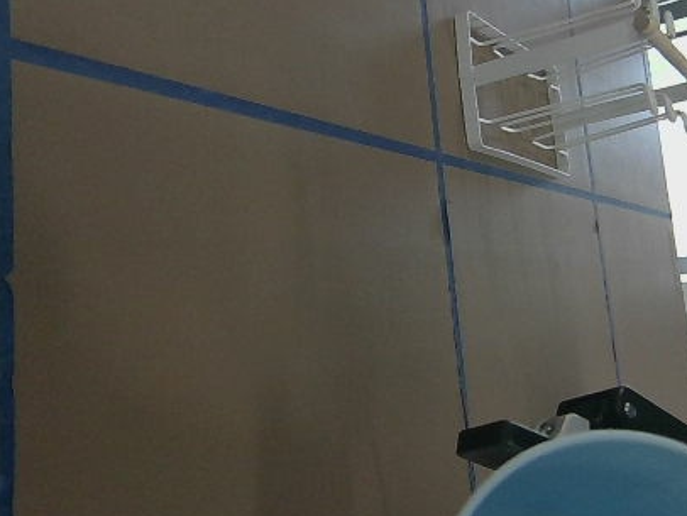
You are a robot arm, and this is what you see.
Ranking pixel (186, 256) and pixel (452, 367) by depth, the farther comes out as pixel (452, 367).
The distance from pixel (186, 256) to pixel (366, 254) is 168 mm.
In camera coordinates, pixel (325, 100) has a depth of 537 mm.
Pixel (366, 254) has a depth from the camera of 555 mm.
